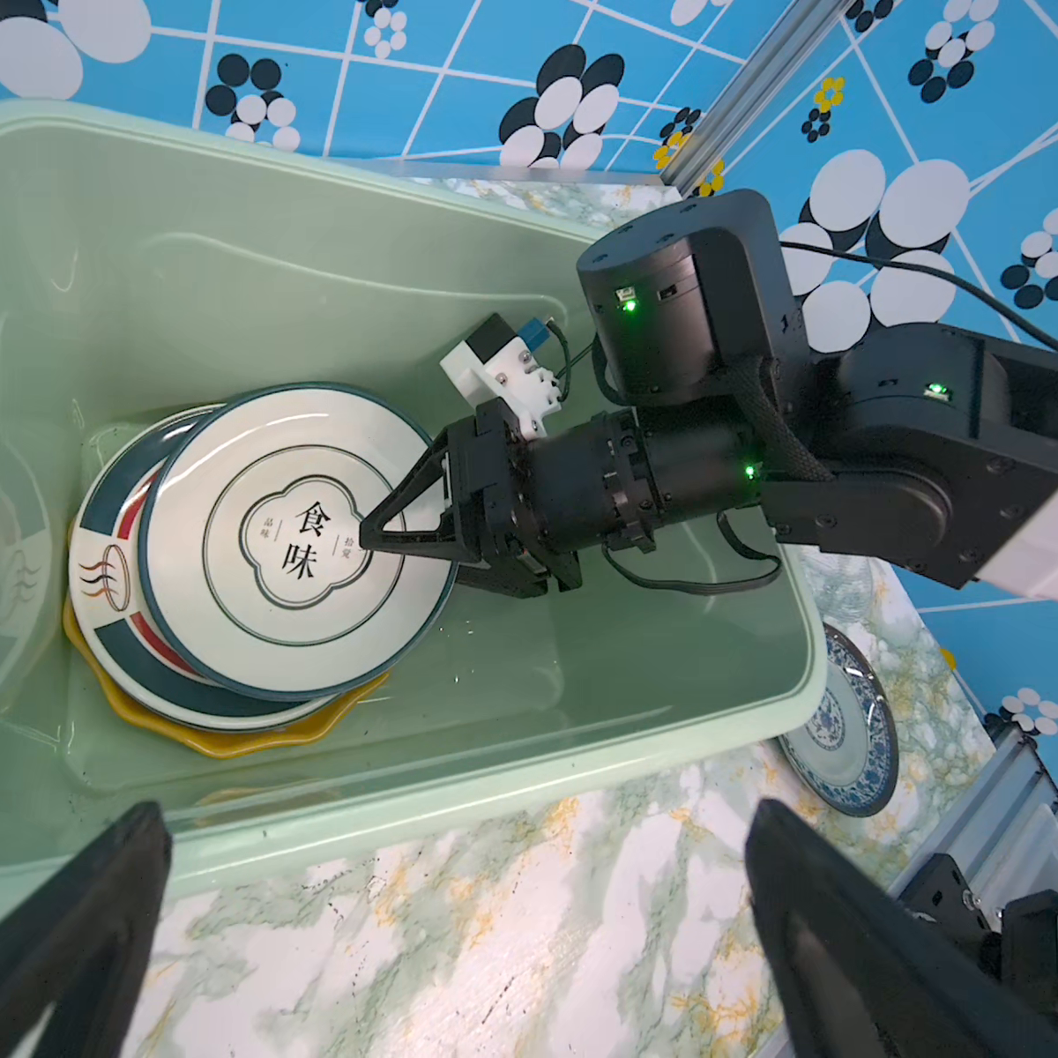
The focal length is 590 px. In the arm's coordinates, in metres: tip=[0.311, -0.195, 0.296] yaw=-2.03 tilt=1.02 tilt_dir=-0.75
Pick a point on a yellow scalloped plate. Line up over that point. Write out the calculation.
Yellow scalloped plate: at (250, 738)
Going straight down, the gripper lands at: (316, 832)
Gap right in the picture ≈ 0.002 m
Gap up in the picture ≈ 0.044 m
Picture right, in the arm's axes = (cos(yaw), sin(yaw)) = (cos(-2.03), sin(-2.03)) = (-0.443, -0.896)
Picture up, in the arm's axes = (-sin(yaw), cos(yaw)) = (0.896, -0.443)
Move = gap right × picture right + gap up × picture up = 0.002 × (-0.443, -0.896) + 0.044 × (0.896, -0.443) = (0.039, -0.021) m
Target = tip + move = (0.311, -0.195) + (0.039, -0.021) = (0.350, -0.216) m
Distance to move = √(0.039² + (-0.021)²) = 0.044 m
Lined up before moving (within 0.02 m)? 0.044 ≥ 0.02, so no
